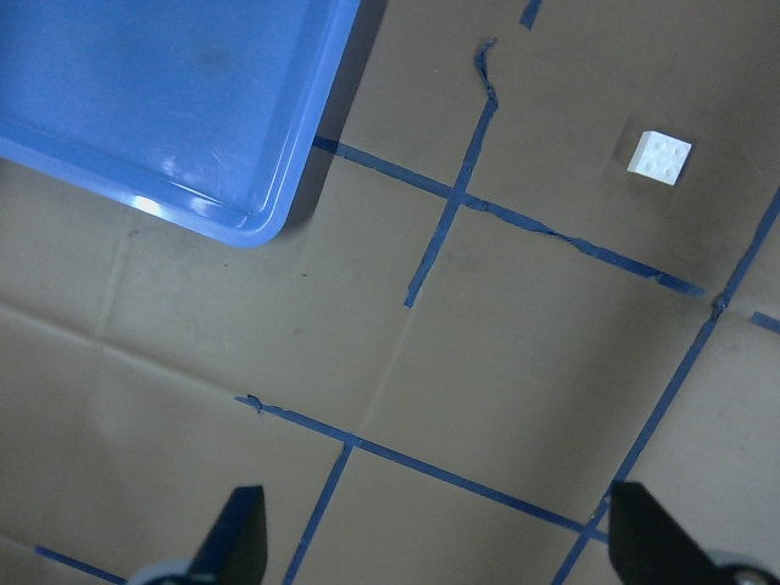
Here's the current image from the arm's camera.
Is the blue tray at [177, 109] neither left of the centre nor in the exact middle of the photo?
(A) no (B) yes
A
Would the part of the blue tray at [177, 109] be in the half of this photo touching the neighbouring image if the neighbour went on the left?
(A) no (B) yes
B
